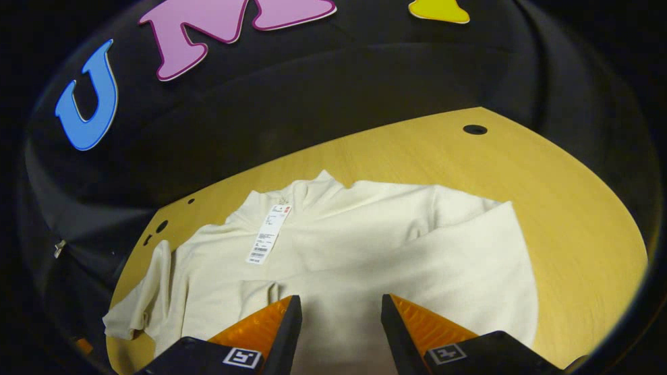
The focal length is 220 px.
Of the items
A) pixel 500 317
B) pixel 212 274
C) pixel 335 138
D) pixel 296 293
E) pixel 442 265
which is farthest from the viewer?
pixel 335 138

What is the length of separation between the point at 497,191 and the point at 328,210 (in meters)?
0.24

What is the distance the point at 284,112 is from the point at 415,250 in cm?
38.5

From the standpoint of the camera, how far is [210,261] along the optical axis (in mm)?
284

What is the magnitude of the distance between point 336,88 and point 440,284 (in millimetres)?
419

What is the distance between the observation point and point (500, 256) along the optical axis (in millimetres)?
150

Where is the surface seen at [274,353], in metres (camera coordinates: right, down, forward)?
(-0.028, 0.085, 0.068)

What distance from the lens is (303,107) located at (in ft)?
1.39

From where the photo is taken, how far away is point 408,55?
0.36 m

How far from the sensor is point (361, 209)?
0.28 meters

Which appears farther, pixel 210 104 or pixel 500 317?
pixel 210 104

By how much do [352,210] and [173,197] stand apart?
559 millimetres

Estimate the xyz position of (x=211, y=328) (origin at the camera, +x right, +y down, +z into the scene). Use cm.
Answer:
(-14.9, 18.6, 17.4)

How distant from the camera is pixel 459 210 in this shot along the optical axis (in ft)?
0.71

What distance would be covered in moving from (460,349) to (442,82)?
551 millimetres

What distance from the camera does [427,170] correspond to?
31.8cm

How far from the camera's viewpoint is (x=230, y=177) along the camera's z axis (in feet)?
1.73

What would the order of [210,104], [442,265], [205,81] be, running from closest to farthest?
[442,265] < [205,81] < [210,104]

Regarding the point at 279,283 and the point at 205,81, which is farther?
the point at 205,81

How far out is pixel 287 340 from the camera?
3.39 inches

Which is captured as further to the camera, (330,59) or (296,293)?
(330,59)

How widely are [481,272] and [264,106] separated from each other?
0.46 meters

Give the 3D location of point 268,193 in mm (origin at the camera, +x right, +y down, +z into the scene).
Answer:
(-120, 11, 384)
